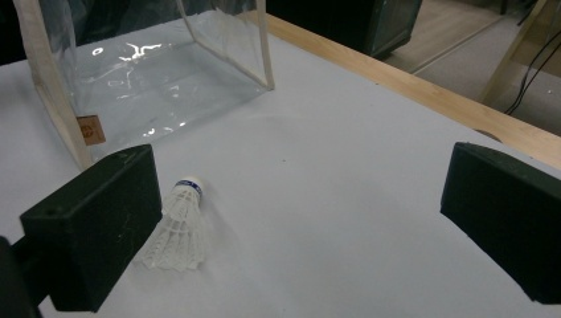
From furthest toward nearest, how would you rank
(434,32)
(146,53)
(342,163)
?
1. (434,32)
2. (146,53)
3. (342,163)

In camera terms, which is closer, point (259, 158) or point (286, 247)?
point (286, 247)

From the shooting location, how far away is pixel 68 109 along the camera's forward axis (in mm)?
252

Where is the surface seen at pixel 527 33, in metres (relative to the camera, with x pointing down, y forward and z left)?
(-0.497, 1.137, -0.983)

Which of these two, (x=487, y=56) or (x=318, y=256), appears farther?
(x=487, y=56)

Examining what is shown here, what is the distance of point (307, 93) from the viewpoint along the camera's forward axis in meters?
0.393

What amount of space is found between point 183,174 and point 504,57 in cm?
149.9

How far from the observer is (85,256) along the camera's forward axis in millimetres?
58

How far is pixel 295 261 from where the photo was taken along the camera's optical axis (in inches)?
9.11

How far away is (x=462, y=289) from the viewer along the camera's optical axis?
21.7cm

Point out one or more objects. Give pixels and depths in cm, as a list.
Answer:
- white shuttlecock [175, 228]: 24.8 cm
- small brown tag [90, 130]: 27.4 cm

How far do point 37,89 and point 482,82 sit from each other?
6.620 ft

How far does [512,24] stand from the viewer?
226.9 cm

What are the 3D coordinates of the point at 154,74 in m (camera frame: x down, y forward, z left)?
(-0.123, 0.421, 0.185)

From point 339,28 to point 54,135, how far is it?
4.863 ft

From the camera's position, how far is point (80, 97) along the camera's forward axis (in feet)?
1.257

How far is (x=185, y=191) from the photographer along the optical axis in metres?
0.247

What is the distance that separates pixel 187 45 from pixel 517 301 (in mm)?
522
